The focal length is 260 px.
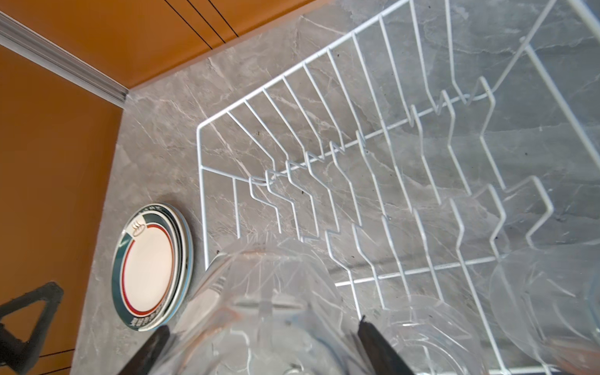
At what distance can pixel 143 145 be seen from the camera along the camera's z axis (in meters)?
0.556

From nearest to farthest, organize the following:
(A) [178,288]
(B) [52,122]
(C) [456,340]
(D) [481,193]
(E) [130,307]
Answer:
(C) [456,340] < (D) [481,193] < (A) [178,288] < (E) [130,307] < (B) [52,122]

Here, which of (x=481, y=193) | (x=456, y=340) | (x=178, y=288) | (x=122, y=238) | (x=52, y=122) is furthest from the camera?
(x=52, y=122)

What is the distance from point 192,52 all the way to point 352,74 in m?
0.400

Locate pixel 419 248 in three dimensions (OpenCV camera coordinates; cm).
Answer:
(12.3, 6.0, 29.4)

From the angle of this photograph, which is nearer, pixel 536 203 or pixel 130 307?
pixel 536 203

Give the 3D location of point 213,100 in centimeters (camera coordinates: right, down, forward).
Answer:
(-17.2, -15.9, 48.9)

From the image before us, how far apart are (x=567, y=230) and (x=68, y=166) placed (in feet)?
2.764

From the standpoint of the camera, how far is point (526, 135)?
0.283 meters

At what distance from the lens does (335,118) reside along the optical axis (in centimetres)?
37.1

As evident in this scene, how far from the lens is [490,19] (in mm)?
323

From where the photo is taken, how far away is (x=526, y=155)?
27.9 centimetres

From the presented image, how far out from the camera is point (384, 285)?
29.8 cm

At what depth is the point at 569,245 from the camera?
252 mm

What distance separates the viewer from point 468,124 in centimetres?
30.5

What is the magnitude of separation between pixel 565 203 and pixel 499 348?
13.1cm

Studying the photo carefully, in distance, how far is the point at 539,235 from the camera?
0.261 metres

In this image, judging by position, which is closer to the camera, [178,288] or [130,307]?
[178,288]

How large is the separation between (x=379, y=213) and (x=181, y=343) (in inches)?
11.02

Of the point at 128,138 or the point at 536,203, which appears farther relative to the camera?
the point at 128,138

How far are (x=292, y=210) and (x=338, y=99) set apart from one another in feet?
0.526

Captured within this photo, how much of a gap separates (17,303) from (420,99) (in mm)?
454

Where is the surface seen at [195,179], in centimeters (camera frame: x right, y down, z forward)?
(-19.8, -1.5, 46.0)
